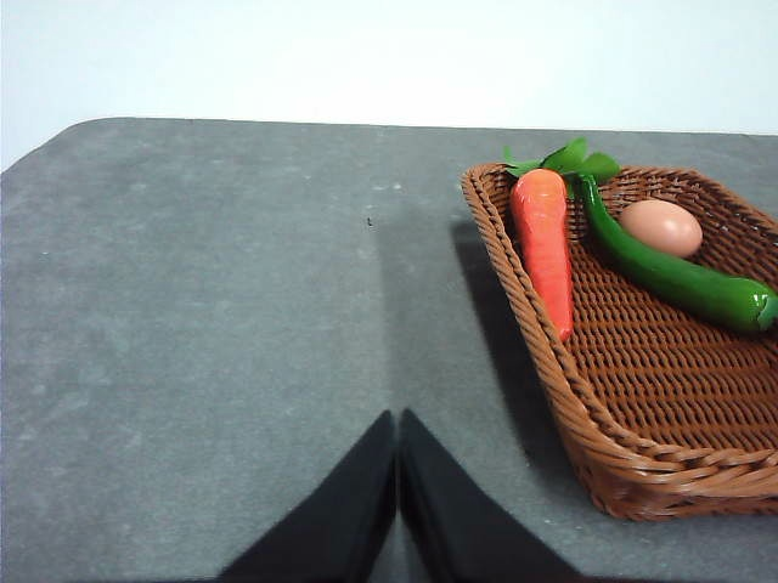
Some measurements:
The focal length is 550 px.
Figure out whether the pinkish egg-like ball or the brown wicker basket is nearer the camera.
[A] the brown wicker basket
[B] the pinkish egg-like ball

A

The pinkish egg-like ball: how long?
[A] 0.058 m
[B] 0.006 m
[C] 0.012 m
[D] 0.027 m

A

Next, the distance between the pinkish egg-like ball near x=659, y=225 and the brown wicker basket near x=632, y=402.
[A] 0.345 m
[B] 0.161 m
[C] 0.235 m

B

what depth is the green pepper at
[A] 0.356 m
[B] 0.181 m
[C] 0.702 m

A

